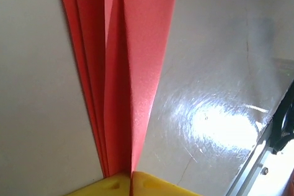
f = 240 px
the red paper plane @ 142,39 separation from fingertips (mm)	55
